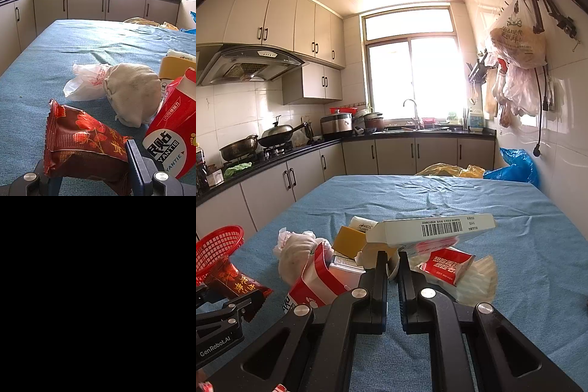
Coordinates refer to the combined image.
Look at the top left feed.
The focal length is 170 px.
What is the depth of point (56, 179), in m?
0.08
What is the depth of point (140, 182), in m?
0.07
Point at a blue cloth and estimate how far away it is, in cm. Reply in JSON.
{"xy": [97, 41], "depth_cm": 38.5}
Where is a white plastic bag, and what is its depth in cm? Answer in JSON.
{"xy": [83, 82], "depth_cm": 18.7}
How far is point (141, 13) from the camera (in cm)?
140.9
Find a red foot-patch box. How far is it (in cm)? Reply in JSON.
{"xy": [185, 129], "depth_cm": 12.6}
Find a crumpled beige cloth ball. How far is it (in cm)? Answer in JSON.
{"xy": [133, 93], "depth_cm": 15.5}
